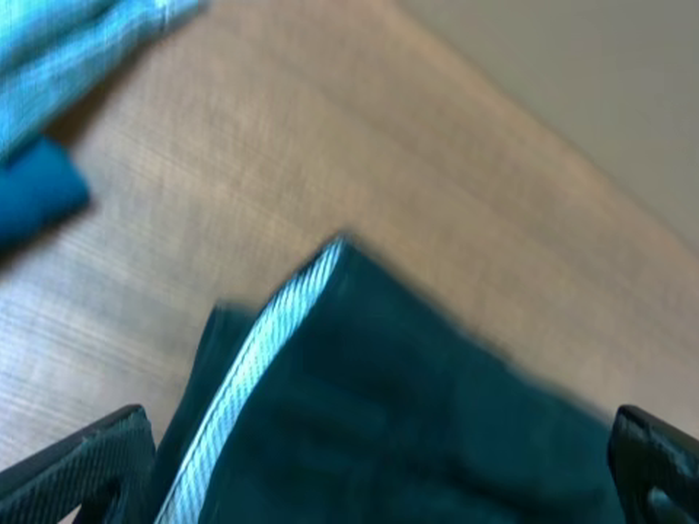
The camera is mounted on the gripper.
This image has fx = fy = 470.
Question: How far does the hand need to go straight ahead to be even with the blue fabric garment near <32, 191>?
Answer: The blue fabric garment near <32, 191> lies ahead of the gripper tips, along the gripper axis, by 66 mm.

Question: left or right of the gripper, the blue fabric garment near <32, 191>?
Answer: The blue fabric garment near <32, 191> lies to the gripper's left.

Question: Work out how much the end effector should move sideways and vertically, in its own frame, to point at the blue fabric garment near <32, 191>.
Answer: Aligning the claw with the blue fabric garment near <32, 191> in the gripper frame takes 106 mm to the left and 29 mm up.

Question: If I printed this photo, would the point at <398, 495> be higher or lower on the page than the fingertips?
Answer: In the photo, the point at <398, 495> appears lower than the fingertips.

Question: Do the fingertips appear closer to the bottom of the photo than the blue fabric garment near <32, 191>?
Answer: Yes.

